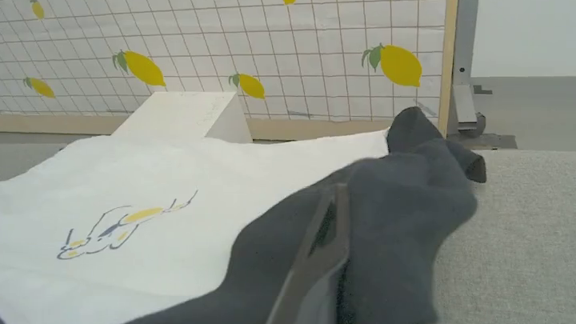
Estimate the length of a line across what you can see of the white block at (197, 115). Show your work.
Physical size ≈ 25.3 cm
Opposite edges: (131, 114), (245, 117)
Size in pixels = √((245 − 131)² + (117 − 114)²) = 114 px
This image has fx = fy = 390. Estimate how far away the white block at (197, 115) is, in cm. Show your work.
Depth = focal length × physical size ÷ size in pixels = 390 × 25.3 ÷ 114 = 86.6 cm
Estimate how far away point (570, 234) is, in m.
0.252
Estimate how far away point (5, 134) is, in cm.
111.8
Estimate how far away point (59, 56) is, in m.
0.923
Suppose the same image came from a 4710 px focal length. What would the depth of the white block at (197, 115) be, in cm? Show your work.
Depth = focal length × physical size ÷ size in pixels = 4710 × 25.3 ÷ 114 = 1045.3 cm
